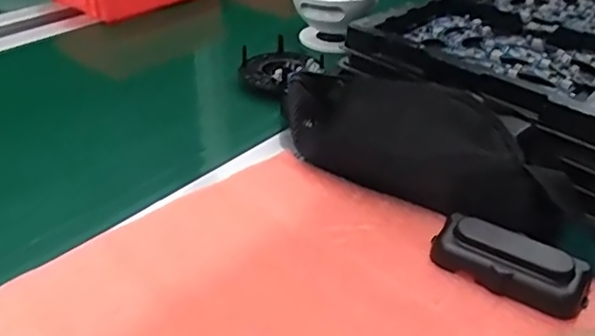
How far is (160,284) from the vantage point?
1.339ft

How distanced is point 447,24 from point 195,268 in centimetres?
42.8

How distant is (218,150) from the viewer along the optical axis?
4.012 ft

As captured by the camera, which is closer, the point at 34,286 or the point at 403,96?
the point at 34,286

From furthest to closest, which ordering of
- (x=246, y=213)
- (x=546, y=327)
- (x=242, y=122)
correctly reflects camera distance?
(x=242, y=122)
(x=246, y=213)
(x=546, y=327)

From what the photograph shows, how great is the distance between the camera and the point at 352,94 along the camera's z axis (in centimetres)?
53.7

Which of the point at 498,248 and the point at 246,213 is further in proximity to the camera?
the point at 246,213

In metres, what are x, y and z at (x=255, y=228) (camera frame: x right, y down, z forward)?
(-0.034, 0.049, 0.473)

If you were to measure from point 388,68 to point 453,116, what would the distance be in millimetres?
122

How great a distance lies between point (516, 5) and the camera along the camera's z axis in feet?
2.433

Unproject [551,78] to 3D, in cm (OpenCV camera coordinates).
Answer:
(25.1, -8.8, 58.0)

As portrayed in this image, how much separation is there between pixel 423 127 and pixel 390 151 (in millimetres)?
34

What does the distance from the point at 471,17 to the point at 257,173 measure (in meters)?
0.330

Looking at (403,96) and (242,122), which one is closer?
(403,96)

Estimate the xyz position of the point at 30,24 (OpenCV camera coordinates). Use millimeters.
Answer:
(-432, -231, 948)

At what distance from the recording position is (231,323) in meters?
0.385

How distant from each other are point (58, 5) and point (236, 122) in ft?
1.277

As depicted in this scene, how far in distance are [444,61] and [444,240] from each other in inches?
7.51

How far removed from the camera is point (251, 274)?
1.404ft

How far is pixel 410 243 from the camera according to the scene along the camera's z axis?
458 mm

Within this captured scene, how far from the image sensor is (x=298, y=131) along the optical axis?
1.811ft

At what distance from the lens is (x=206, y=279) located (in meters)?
0.418

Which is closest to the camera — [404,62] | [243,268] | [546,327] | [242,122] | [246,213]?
[546,327]
